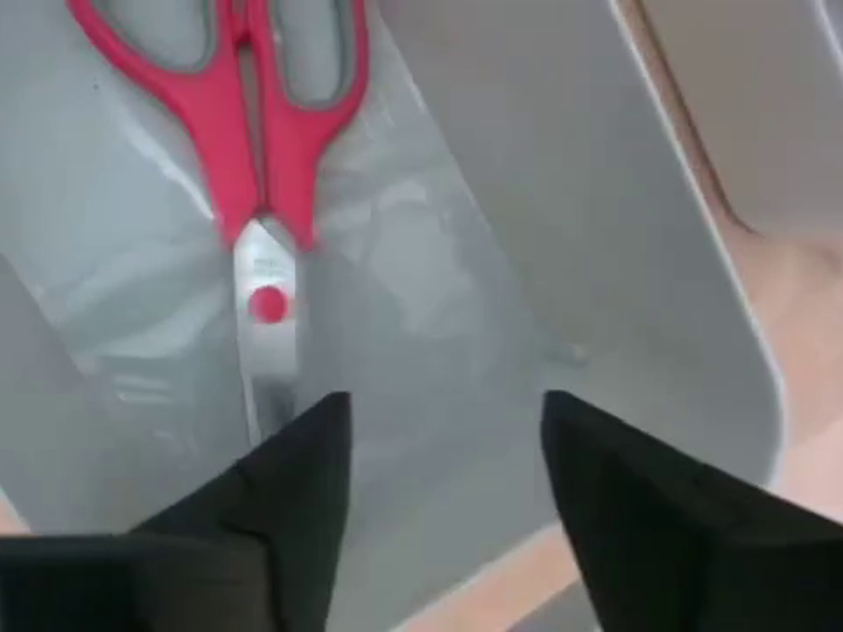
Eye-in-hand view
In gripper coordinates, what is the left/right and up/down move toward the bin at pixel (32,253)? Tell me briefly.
Move 10.7 centimeters to the left and 2.1 centimeters up.

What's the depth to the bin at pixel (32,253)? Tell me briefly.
Depth: 14.9 centimeters.

